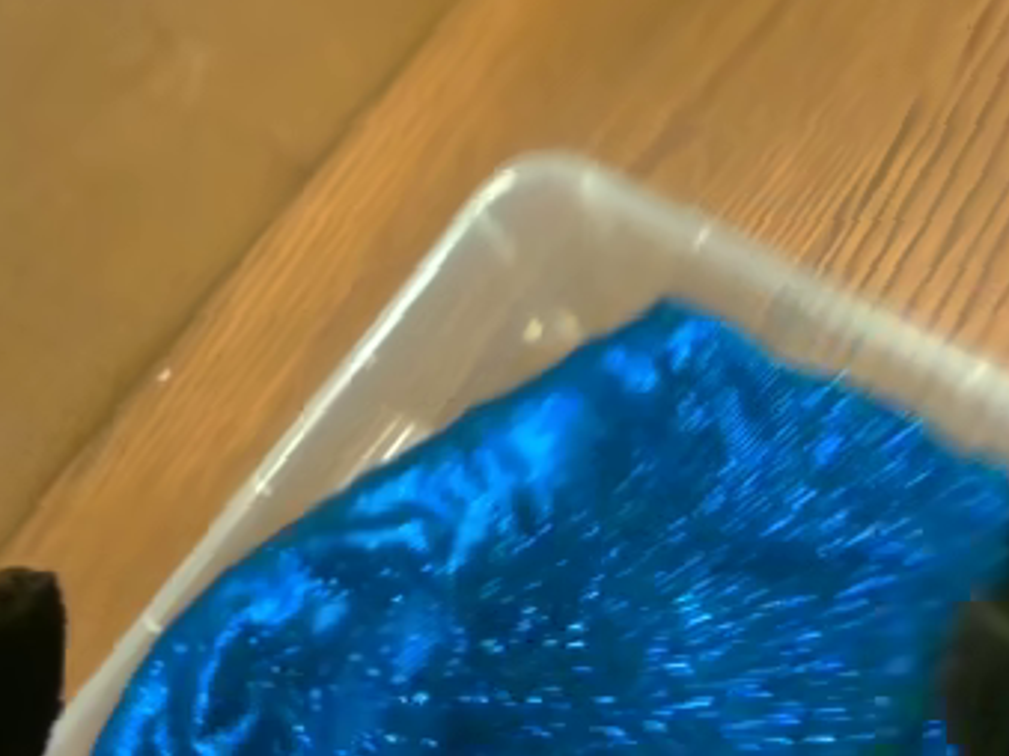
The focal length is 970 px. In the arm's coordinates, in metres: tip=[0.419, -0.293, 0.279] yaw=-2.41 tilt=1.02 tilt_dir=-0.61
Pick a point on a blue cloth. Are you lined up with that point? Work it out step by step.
Blue cloth: pixel (602, 617)
Going straight down, the gripper lands at: (710, 736)
Error right in the image ≈ -0.022 m
Error up in the image ≈ 0.025 m
Image right, in the arm's axes = (cos(yaw), sin(yaw)) = (cos(-2.41), sin(-2.41)) = (-0.744, -0.668)
Image up, in the arm's axes = (-sin(yaw), cos(yaw)) = (0.668, -0.744)
Move = error right · image right + error up · image up = -0.022 · (-0.744, -0.668) + 0.025 · (0.668, -0.744) = (0.033, -0.004) m
Goal = tip + move = (0.419, -0.293) + (0.033, -0.004) = (0.452, -0.297) m
Distance to move = √(0.033² + (-0.004)²) = 0.033 m
Lined up (within 0.02 m)? 0.033 ≥ 0.02, so no
